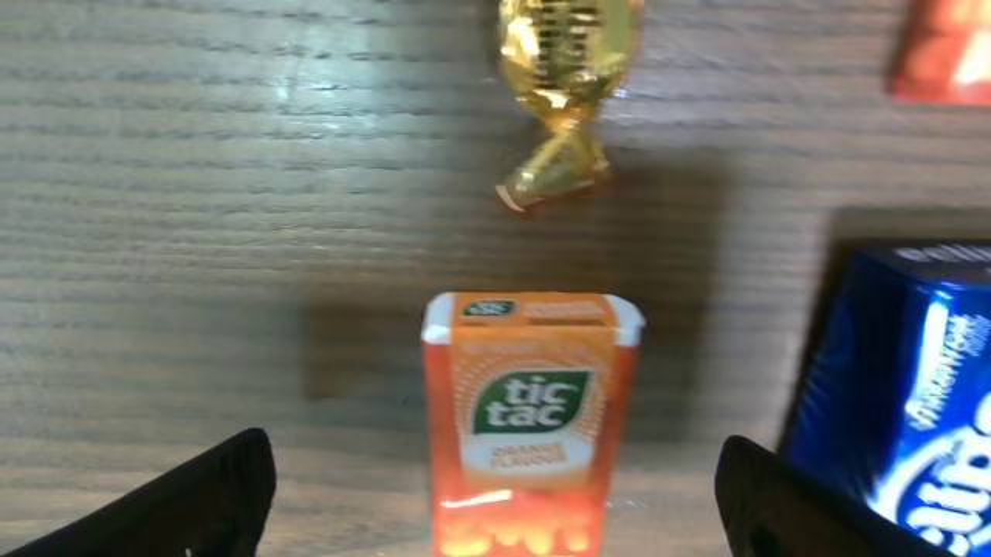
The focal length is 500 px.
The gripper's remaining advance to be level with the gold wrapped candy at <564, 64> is 9mm.
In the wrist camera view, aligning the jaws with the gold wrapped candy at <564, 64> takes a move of 11mm to the right and 71mm up.
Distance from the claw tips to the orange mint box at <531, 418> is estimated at 14mm.
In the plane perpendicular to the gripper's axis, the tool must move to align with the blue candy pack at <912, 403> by 71mm to the right and 20mm up.
